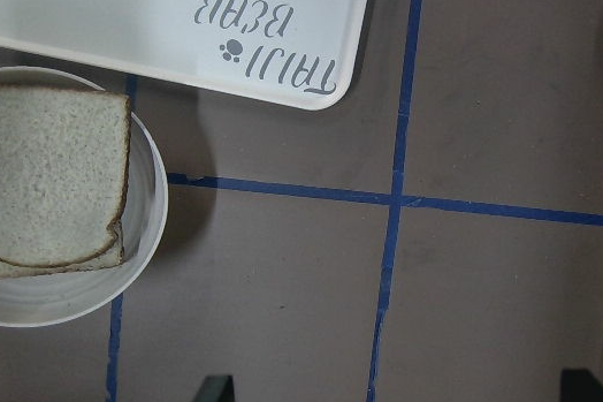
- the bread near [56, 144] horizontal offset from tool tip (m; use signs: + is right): -0.236
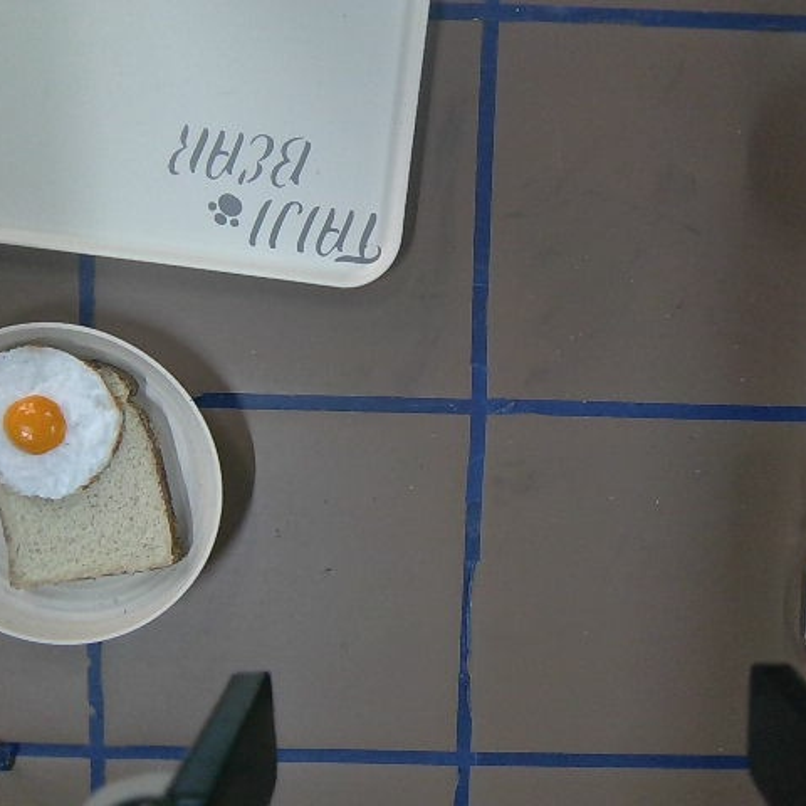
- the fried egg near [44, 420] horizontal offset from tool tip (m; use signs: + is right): -0.252
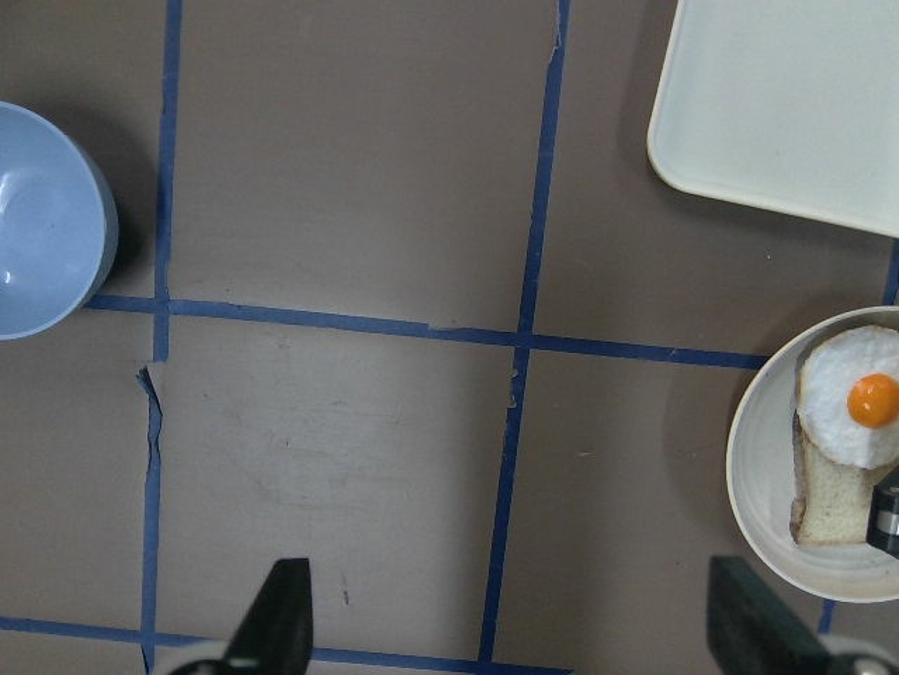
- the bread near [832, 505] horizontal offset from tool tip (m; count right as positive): +0.241
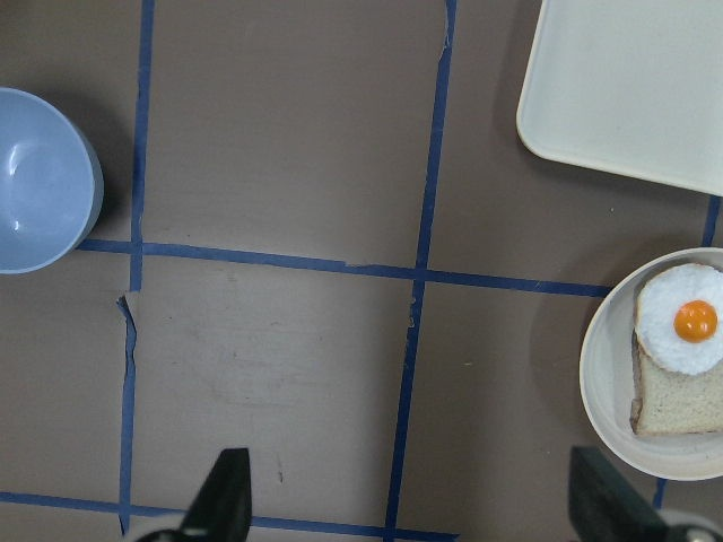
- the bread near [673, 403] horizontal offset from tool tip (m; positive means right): +0.251
